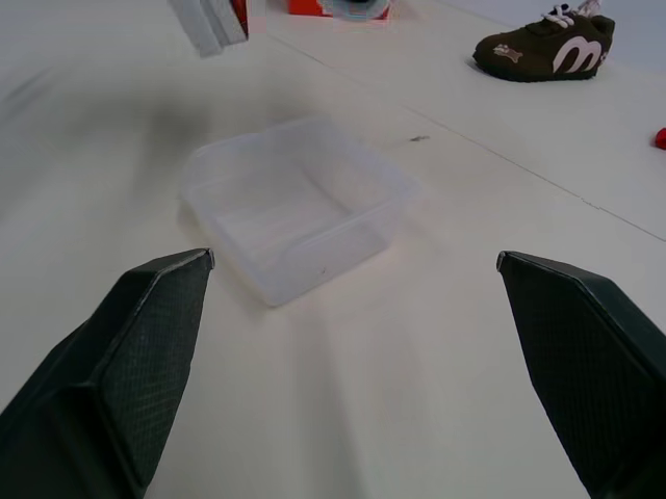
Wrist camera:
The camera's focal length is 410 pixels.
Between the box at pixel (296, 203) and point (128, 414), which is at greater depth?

The box at pixel (296, 203)

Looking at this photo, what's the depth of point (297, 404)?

Roughly 18.4 centimeters

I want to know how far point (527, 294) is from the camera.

Roughly 8.9 centimeters

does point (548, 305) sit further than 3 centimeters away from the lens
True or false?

True

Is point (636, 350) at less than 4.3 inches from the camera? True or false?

True

